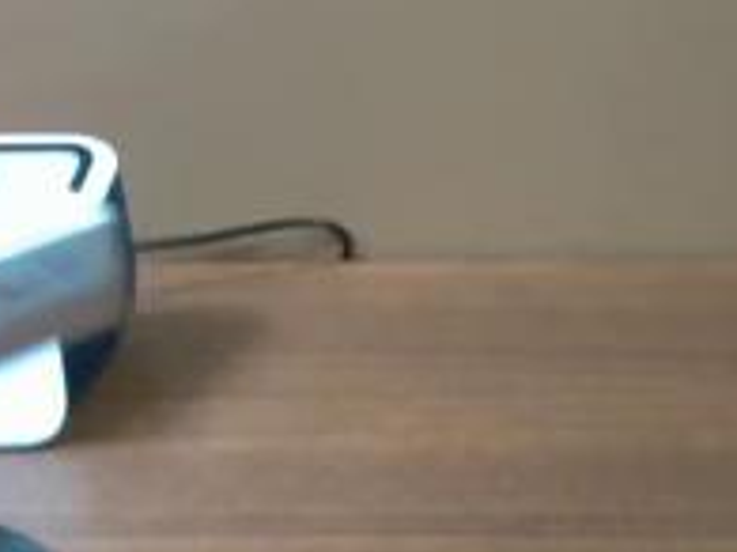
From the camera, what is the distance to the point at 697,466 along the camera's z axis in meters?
0.442

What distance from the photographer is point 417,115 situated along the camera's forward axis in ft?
2.010

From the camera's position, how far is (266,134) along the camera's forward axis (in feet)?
2.072

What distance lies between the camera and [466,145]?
615mm

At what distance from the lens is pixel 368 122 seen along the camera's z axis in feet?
2.029

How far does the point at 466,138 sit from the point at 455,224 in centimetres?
4.7

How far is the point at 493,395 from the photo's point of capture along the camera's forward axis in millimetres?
509

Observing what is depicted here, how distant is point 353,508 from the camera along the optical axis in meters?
0.449

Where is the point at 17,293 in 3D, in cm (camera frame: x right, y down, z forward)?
(-6.2, 0.3, 24.8)

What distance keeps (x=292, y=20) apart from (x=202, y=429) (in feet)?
0.673

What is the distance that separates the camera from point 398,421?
50.0 cm

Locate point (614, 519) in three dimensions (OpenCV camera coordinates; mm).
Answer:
(85, 85, 420)

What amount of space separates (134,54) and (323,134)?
94mm

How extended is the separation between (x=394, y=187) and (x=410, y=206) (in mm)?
12

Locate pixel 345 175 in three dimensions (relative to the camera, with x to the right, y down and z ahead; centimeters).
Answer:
(-0.8, -5.0, 63.3)

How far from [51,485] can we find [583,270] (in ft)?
0.863

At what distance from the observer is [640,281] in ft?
1.930
